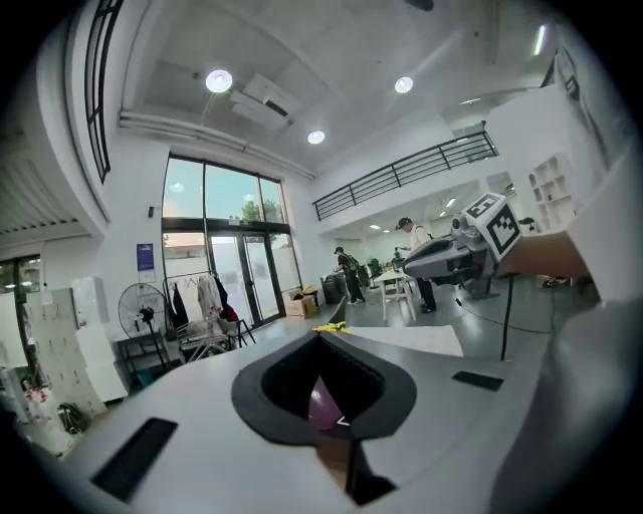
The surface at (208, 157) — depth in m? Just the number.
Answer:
2.96
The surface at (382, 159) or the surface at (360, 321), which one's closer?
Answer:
surface at (360, 321)
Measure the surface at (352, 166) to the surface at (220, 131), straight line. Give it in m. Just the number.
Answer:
4.11
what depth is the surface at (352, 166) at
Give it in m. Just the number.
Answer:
4.64
